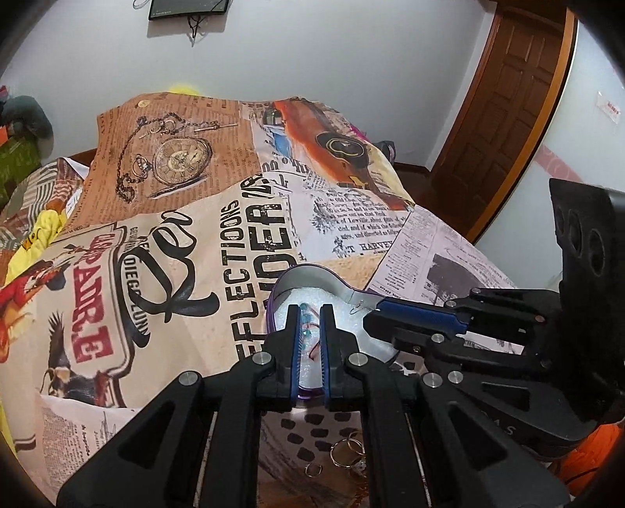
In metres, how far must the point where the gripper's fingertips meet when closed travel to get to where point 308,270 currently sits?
0.057

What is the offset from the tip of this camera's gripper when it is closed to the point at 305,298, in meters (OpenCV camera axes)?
(-0.006, 0.000, 0.045)

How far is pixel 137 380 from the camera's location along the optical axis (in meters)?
0.120

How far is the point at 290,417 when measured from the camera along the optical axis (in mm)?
123

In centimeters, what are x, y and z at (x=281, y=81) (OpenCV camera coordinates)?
(-17.8, -96.2, 110.9)

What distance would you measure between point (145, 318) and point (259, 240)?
0.132 meters

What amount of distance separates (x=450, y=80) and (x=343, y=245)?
206.2 centimetres

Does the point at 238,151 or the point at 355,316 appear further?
the point at 238,151

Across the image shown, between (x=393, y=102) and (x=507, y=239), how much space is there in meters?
1.206

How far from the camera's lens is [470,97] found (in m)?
1.362

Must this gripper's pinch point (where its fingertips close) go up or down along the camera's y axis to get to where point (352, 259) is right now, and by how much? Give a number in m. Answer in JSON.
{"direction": "up", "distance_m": 0.026}

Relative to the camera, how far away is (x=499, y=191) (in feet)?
2.955

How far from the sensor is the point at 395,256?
261 millimetres

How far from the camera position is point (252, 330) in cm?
16.3

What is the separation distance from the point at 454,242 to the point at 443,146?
2.000 meters

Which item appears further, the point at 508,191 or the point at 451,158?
the point at 451,158

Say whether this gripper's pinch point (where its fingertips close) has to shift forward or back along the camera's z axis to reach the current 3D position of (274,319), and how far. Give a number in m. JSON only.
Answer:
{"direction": "forward", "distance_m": 0.024}

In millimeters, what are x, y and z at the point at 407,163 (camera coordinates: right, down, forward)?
(859, -801, 1969)

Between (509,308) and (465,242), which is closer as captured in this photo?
(509,308)

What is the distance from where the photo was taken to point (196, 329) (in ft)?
0.494

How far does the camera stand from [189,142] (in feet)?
1.396

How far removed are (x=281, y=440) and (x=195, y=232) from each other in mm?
223

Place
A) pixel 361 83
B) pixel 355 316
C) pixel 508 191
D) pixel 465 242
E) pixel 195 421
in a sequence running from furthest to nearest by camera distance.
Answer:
pixel 361 83 → pixel 508 191 → pixel 465 242 → pixel 355 316 → pixel 195 421

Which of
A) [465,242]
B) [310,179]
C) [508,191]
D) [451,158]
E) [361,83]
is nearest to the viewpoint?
[465,242]

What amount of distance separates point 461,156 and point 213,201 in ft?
6.775

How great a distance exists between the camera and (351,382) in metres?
0.070

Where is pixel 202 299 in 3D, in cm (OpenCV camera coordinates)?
(-8.7, 3.8, 17.2)
